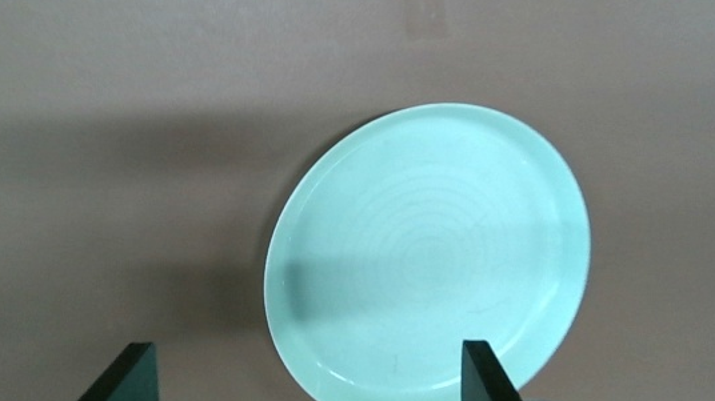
How far should I advance the hand so its fingertips are level with the green plate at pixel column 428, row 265, in cm? Leave out the unit.

12.4

Where does the green plate sit laterally compared with the fingertips, in cm?

right by 5.9

